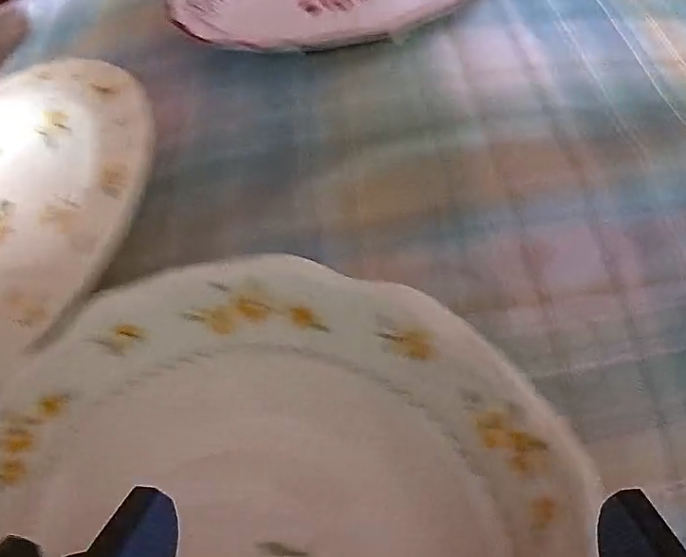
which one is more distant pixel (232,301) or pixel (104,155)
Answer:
pixel (104,155)
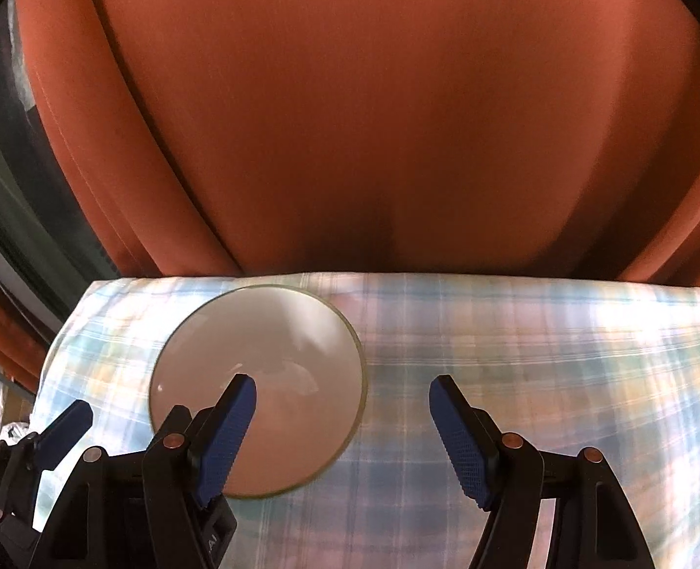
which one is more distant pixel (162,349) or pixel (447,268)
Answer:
pixel (447,268)
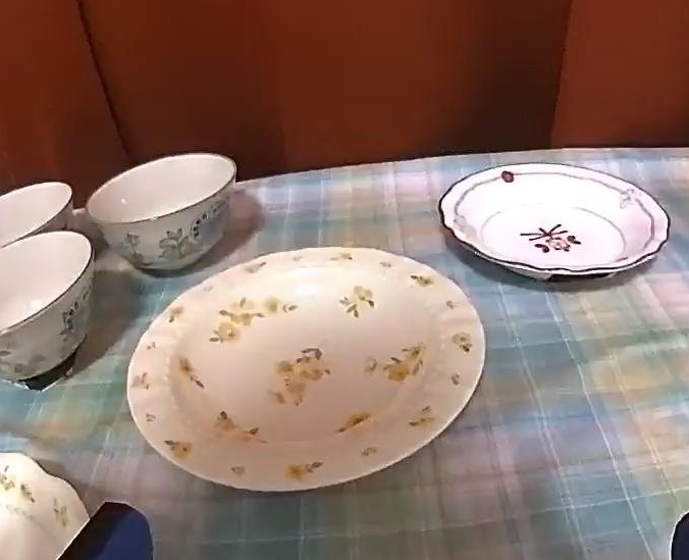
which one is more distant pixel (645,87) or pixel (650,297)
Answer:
pixel (645,87)
